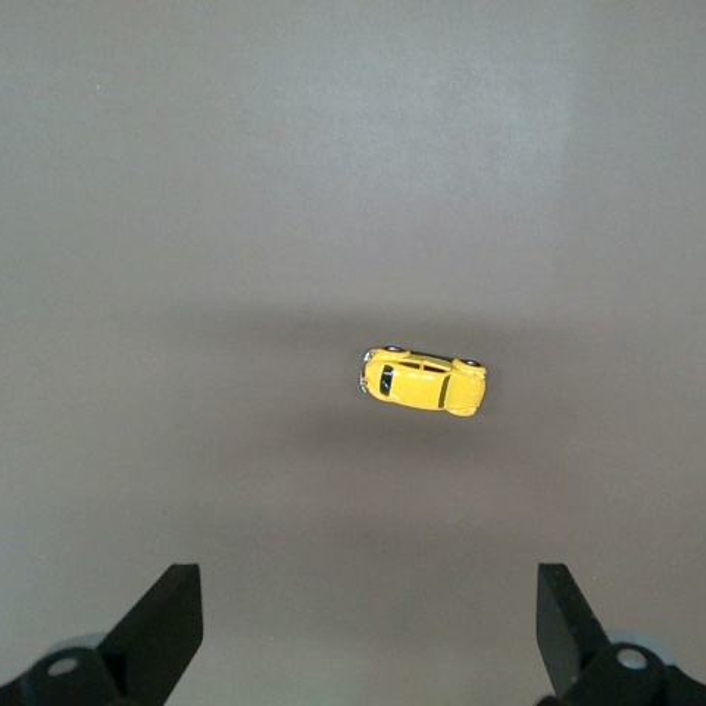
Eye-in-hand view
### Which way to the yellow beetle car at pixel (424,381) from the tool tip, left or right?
For the yellow beetle car at pixel (424,381), it's right.

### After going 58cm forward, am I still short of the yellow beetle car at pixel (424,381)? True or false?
false

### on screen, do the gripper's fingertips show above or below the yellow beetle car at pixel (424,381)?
In the picture, the gripper's fingertips are below the yellow beetle car at pixel (424,381).

